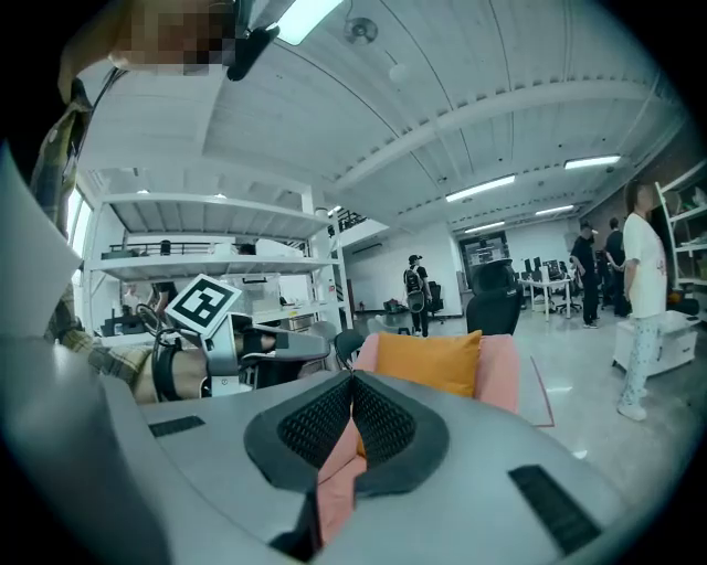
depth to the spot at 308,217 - 1.46 m
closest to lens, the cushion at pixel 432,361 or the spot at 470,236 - the cushion at pixel 432,361
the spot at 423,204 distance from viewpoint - 3.49 m
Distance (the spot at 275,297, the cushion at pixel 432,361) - 1.10 m
